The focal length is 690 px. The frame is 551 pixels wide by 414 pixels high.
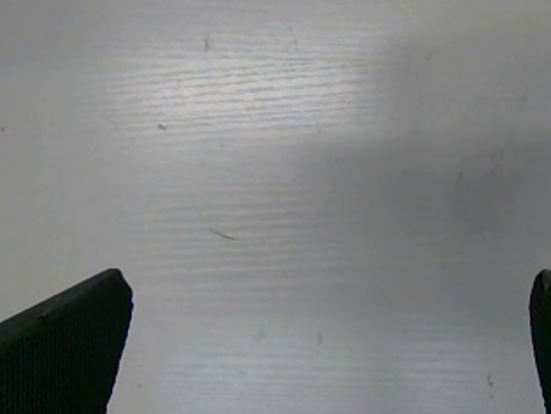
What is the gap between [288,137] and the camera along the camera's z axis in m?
0.318

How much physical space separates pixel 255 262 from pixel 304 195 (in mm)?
40

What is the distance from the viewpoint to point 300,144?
1.041 ft

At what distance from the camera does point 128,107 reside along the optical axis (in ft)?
1.075

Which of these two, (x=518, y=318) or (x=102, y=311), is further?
(x=518, y=318)

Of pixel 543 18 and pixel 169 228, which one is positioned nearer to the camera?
pixel 543 18

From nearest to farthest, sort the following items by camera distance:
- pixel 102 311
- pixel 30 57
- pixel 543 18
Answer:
pixel 102 311
pixel 543 18
pixel 30 57

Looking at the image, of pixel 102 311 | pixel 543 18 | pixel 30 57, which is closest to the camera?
pixel 102 311

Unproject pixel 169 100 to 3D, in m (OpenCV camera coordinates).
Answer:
(-0.048, -0.049, 0.324)

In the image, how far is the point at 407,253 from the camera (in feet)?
1.041

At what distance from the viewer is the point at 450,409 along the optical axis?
32.6cm

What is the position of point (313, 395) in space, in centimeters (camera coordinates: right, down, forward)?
(1.9, 9.2, 33.6)

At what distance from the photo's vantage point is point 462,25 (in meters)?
0.297

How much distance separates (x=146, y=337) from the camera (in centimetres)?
34.5

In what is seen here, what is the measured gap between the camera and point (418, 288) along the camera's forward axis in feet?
1.047

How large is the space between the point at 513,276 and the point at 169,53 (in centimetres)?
18.8

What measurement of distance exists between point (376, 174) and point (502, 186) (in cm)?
5.8

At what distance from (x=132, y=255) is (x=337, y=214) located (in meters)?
0.101

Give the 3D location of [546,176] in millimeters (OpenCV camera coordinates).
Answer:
(123, -14, 301)

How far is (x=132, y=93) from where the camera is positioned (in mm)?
326

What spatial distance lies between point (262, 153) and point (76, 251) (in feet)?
0.338

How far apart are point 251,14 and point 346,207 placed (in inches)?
3.82

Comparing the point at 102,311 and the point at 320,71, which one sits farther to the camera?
the point at 320,71
